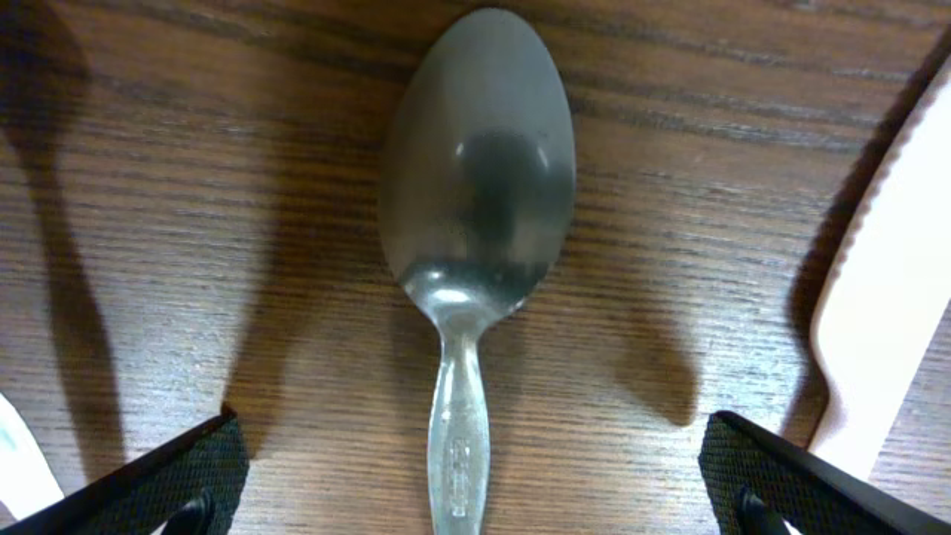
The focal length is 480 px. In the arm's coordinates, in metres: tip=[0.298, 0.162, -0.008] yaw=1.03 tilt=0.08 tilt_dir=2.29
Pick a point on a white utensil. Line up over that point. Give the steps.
White utensil: pixel (886, 292)
Going straight down, the gripper lands at: (472, 439)
Gap right in the image ≈ 0.073 m
Gap up in the image ≈ 0.032 m
Image right, in the arm's axes = (cos(yaw), sin(yaw)) = (cos(1.03), sin(1.03)) = (0.515, 0.857)
Image up, in the arm's axes = (-sin(yaw), cos(yaw)) = (-0.857, 0.515)
Move = gap right · image right + gap up · image up = 0.073 · (0.515, 0.857) + 0.032 · (-0.857, 0.515) = (0.010, 0.079) m
New position = tip + move = (0.298, 0.162) + (0.010, 0.079) = (0.308, 0.241) m
Distance to move = √(0.010² + 0.079²) = 0.080 m
Lined up before the move (within 0.02 m)? 0.080 ≥ 0.02, so no
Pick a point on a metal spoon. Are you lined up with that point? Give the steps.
Metal spoon: pixel (477, 195)
Going straight down, the gripper lands at: (472, 439)
Gap right in the image ≈ 0.000 m
Gap up in the image ≈ 0.051 m
Image right, in the arm's axes = (cos(yaw), sin(yaw)) = (cos(1.03), sin(1.03)) = (0.515, 0.857)
Image up, in the arm's axes = (-sin(yaw), cos(yaw)) = (-0.857, 0.515)
Move = gap right · image right + gap up · image up = 0.000 · (0.515, 0.857) + 0.051 · (-0.857, 0.515) = (-0.044, 0.026) m
New position = tip + move = (0.298, 0.162) + (-0.044, 0.026) = (0.254, 0.188) m
Distance to move = √((-0.044)² + 0.026²) = 0.051 m
Lined up (within 0.02 m)? 0.051 ≥ 0.02, so no
